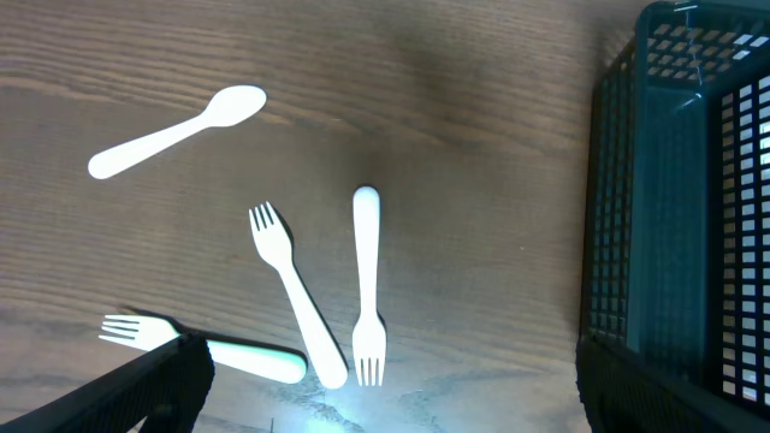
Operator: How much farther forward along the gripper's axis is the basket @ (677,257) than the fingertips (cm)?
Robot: 20.7 centimetres
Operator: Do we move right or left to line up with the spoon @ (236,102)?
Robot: Left
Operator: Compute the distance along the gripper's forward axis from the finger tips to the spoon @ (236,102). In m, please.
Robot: 0.278 metres
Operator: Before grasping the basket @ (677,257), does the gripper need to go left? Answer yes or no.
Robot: No
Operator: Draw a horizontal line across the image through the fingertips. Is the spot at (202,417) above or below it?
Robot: Below
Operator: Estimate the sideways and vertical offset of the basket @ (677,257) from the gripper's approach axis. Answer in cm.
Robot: Right by 24.4 centimetres, down by 10.2 centimetres
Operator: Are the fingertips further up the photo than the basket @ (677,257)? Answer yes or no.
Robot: No
